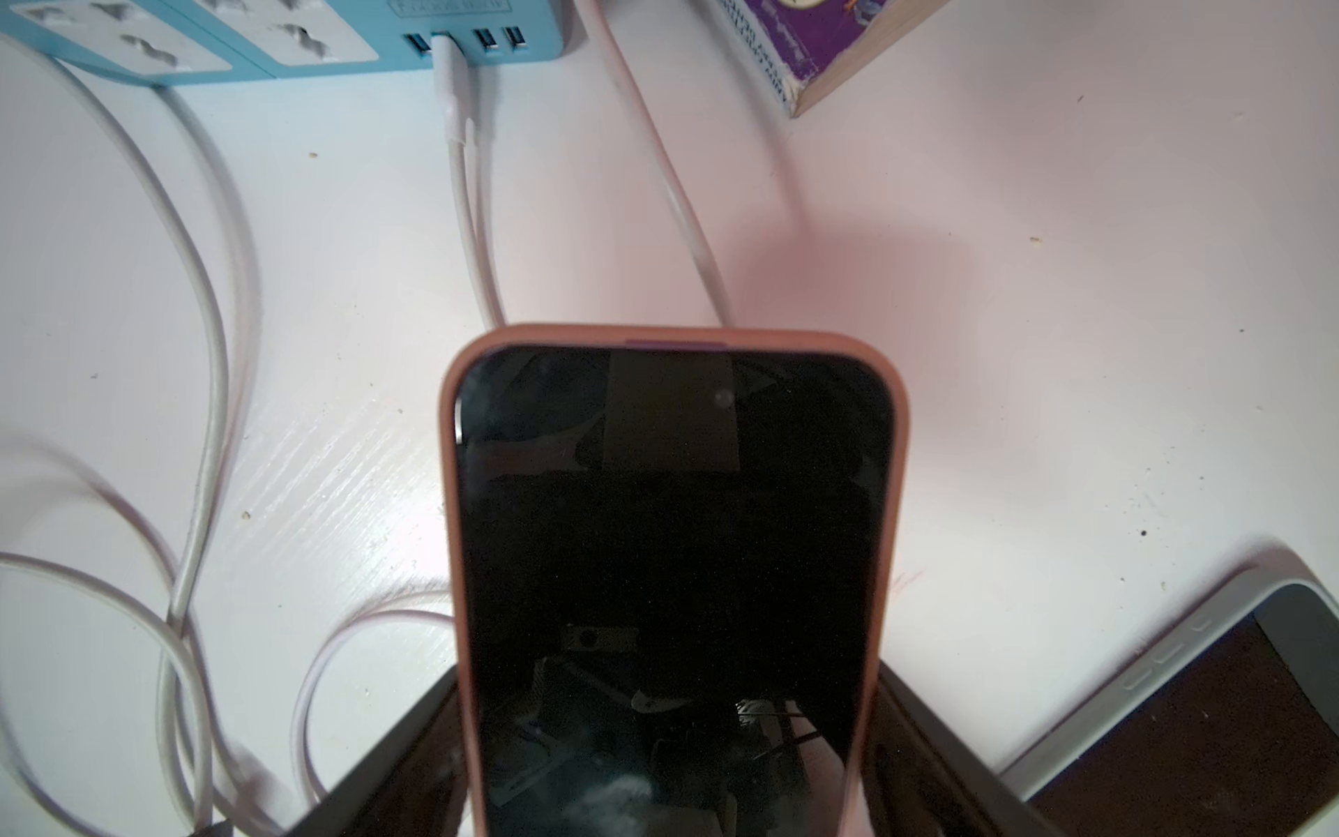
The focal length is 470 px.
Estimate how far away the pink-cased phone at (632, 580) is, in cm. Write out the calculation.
True size ≈ 7.6 cm
Endpoints: (451, 580), (889, 580)
Size in the image = 889 - 451 = 438 px
Distance = focal length × true size / size in the image = 470 × 7.6 / 438 = 8.2 cm
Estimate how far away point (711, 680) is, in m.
0.09
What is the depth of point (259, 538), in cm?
17.3
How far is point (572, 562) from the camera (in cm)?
8.2
